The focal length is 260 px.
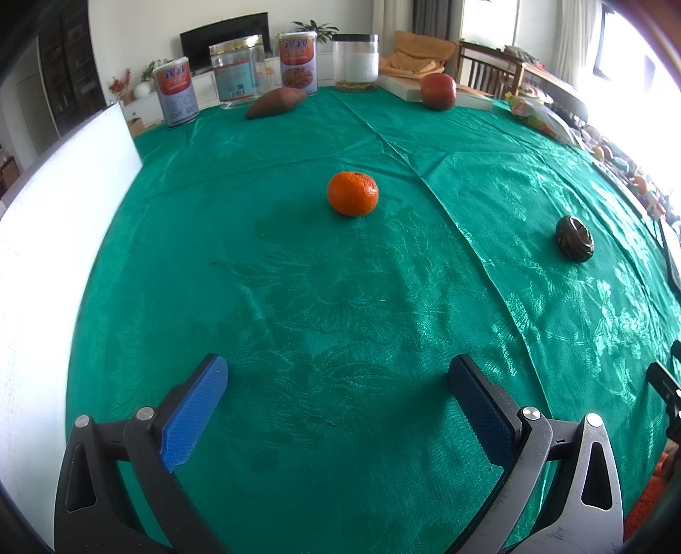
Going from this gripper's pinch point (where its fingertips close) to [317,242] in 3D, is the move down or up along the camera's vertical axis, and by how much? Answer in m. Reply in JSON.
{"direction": "up", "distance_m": 0.059}

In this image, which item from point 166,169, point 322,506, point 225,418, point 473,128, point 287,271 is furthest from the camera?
point 473,128

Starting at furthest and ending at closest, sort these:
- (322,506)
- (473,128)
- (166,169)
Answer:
1. (473,128)
2. (166,169)
3. (322,506)

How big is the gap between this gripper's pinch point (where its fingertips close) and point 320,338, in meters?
0.01

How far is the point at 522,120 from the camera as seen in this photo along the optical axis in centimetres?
37.1

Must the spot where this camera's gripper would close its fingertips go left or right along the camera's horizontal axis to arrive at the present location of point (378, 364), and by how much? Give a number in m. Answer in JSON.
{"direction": "right", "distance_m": 0.019}

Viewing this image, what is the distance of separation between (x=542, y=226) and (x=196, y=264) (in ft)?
0.89

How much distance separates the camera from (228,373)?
0.364 feet

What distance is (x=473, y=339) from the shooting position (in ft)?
0.39

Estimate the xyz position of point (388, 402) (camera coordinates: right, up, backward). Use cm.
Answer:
(2.2, -5.2, -10.4)

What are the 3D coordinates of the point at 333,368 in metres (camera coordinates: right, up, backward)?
(-0.002, -0.039, -0.113)

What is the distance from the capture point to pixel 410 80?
368 millimetres

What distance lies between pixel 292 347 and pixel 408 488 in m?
0.08

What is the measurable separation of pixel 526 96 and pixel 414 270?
211.1 centimetres

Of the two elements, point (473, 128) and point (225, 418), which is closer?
point (225, 418)

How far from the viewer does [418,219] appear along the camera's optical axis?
0.562 feet

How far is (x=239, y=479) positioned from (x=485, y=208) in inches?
9.33

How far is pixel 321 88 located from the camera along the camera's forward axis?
0.40m

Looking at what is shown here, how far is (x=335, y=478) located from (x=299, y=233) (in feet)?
0.45

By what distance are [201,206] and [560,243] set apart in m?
0.29

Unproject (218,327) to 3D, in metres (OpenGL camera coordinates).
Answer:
(-0.062, -0.023, -0.125)

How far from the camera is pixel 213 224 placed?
170mm

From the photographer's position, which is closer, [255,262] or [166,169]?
[255,262]

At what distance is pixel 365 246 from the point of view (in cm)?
15.6

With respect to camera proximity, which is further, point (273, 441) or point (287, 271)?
point (287, 271)

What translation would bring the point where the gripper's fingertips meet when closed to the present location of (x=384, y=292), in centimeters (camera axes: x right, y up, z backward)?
(2.5, 3.0, -0.6)

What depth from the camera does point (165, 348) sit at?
116 millimetres
